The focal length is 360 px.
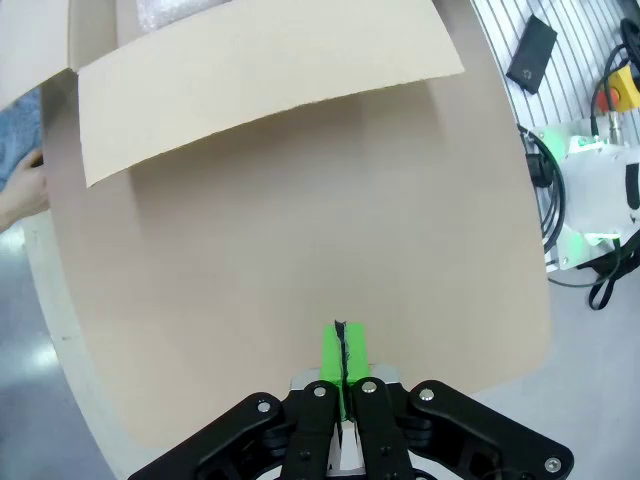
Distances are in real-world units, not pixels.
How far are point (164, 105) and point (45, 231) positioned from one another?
147.8cm

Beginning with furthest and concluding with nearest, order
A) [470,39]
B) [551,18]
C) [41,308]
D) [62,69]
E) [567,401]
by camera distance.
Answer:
[41,308] → [567,401] → [551,18] → [470,39] → [62,69]

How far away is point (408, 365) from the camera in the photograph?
1.304 ft

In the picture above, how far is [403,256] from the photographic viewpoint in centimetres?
38.4

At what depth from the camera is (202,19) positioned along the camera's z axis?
0.264 metres

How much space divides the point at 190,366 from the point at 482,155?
1.390 feet

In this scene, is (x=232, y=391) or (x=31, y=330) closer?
(x=232, y=391)

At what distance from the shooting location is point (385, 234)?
0.382 meters

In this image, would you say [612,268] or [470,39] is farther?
[612,268]

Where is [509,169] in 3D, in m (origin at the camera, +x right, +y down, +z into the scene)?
(0.212, -0.100, 0.371)

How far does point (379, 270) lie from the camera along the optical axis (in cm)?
38.6

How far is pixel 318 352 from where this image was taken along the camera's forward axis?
1.308ft

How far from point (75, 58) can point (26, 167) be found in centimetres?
23.0

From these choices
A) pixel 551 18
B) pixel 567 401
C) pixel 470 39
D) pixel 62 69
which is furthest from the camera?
pixel 567 401

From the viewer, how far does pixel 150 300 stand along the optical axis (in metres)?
0.398

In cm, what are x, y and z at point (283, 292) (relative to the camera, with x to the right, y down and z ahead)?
(-4.6, 4.0, 39.2)

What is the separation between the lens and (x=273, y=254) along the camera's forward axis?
387 millimetres

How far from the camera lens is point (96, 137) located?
0.275 meters

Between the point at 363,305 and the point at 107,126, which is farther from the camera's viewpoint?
the point at 363,305

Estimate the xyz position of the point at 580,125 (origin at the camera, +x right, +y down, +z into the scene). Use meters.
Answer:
(0.427, -0.219, 0.472)

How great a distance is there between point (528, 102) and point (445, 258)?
333 millimetres

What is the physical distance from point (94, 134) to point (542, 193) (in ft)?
1.944

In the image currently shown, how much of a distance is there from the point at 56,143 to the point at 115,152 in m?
0.212
